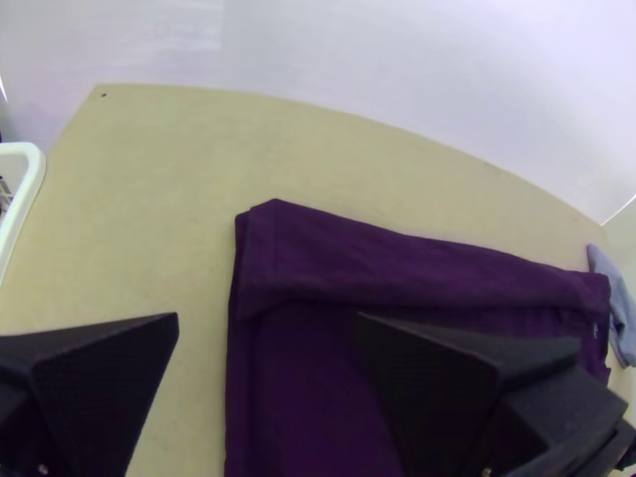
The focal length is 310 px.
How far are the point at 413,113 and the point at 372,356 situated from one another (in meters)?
0.514

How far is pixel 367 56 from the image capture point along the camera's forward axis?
41.4 centimetres

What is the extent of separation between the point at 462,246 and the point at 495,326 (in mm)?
94

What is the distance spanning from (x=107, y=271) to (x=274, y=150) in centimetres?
20.0

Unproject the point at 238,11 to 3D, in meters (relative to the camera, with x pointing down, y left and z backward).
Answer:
(-0.328, 0.097, -0.339)

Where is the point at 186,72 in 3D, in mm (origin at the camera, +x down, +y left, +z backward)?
(-279, 206, -418)

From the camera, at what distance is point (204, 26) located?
13.81 inches

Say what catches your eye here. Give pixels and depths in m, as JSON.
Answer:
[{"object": "white basket", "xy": [12, 221], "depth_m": 0.170}]

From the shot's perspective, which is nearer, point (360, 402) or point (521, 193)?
point (360, 402)

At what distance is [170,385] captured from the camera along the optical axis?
175 millimetres

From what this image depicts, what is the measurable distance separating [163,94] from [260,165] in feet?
0.543

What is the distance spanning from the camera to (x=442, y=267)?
26.3 centimetres

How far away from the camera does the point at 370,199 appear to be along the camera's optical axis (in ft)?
1.022

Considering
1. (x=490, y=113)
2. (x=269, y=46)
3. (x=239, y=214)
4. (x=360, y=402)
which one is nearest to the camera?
(x=360, y=402)

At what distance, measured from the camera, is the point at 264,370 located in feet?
0.645

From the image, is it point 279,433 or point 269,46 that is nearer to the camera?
point 279,433

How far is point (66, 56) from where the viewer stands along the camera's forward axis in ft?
1.076

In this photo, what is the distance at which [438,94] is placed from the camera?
0.466 metres
